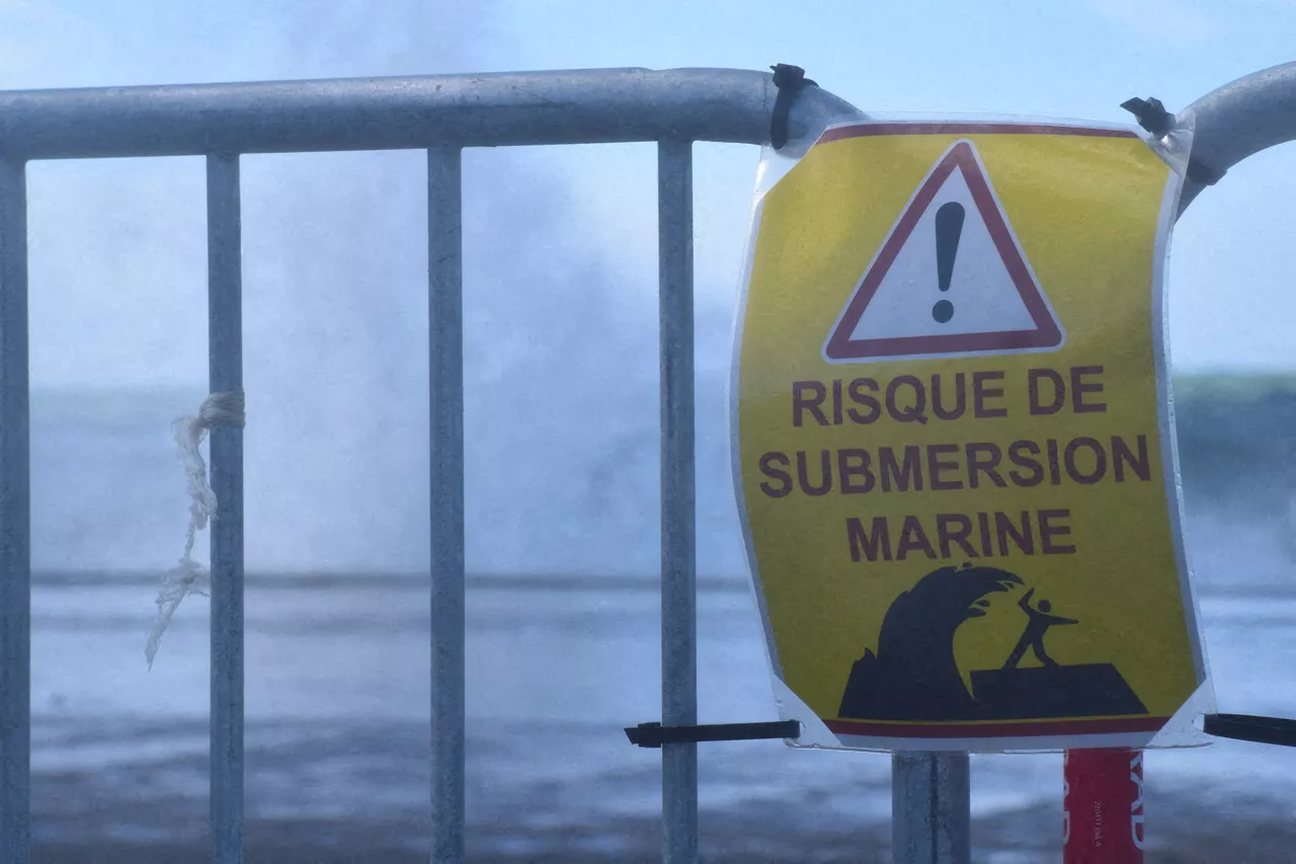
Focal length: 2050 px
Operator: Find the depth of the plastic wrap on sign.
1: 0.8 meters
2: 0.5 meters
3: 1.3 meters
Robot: 3
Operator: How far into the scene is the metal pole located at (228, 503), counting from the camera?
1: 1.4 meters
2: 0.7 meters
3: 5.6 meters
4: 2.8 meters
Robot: 1
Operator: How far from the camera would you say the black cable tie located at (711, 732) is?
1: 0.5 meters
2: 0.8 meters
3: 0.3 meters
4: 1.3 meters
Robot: 4
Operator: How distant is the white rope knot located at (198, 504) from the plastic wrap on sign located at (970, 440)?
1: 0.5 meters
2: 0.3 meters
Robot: 1
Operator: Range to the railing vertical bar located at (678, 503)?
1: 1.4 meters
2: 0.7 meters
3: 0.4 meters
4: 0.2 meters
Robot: 1
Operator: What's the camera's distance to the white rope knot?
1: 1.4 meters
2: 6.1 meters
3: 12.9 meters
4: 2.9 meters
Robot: 1
